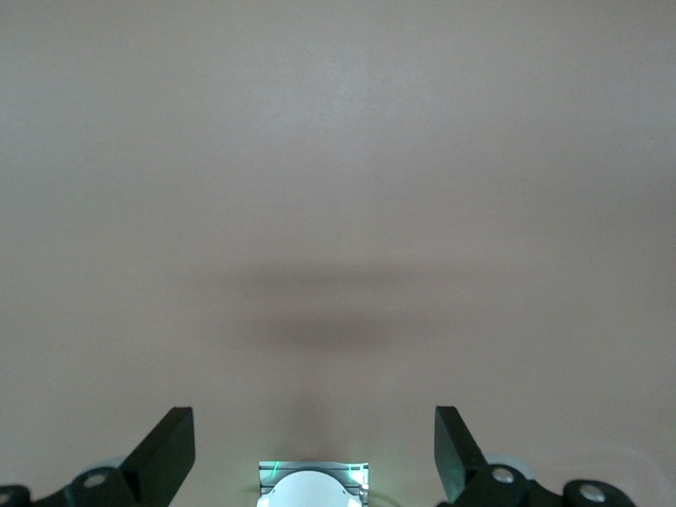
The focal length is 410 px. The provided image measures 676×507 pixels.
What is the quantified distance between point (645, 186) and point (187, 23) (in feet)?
2.299

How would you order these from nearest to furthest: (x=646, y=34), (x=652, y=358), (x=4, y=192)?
1. (x=646, y=34)
2. (x=4, y=192)
3. (x=652, y=358)

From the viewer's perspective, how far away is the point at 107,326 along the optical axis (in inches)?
26.16

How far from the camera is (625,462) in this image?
70.9 centimetres

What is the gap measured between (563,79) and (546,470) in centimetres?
64.4

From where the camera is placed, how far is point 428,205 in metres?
0.613

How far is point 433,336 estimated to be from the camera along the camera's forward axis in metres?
0.660

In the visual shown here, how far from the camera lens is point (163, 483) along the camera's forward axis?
0.409ft

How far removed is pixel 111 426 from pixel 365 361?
45.9cm

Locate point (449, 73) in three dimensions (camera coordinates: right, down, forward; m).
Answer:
(0.152, -0.259, 0.571)

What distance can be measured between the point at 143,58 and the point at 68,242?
30.2 centimetres

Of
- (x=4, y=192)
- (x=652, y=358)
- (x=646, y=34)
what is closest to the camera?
(x=646, y=34)

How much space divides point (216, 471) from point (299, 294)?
36.8cm

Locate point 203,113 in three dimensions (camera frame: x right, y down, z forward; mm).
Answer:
(-199, -208, 587)

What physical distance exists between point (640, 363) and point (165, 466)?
0.776m

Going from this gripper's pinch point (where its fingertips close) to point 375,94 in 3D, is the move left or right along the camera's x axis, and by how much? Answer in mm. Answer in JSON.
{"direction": "right", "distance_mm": 59}

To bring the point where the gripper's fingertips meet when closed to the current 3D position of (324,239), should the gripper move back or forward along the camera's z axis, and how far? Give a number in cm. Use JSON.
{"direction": "forward", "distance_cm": 46.2}

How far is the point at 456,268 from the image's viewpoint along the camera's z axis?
2.081 ft

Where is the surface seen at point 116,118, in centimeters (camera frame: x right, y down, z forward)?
(-32.7, -20.3, 59.0)

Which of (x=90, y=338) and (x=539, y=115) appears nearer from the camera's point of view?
(x=539, y=115)

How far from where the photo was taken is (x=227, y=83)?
22.76 inches

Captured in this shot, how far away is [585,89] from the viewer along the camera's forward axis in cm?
57.3

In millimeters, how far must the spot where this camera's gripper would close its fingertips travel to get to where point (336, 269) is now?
475

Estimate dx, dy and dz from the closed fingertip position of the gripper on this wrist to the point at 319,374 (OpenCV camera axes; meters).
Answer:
(-0.026, 0.130, 0.514)

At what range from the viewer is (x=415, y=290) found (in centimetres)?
64.3

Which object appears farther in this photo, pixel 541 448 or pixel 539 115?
pixel 541 448

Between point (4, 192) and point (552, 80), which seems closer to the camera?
point (552, 80)
